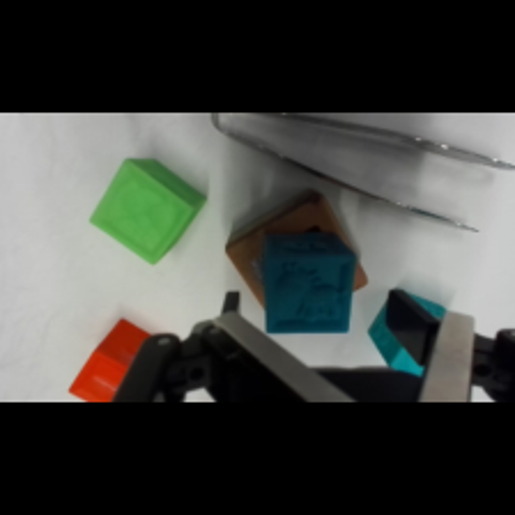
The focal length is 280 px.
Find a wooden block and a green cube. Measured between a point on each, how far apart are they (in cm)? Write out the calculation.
Wooden block: pixel (309, 212), depth ≈ 20.3 cm
Green cube: pixel (148, 208), depth ≈ 19.5 cm
Gap across the image ≈ 11.4 cm
Depth gap = 20.3 − 19.5 = 0.8 cm
Distance = √(gap across the image² + depth gap²) = √(11.4² + 0.8²) = 11.4 cm
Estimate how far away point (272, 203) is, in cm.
24.0
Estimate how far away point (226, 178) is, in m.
0.23
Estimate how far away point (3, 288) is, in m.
0.27
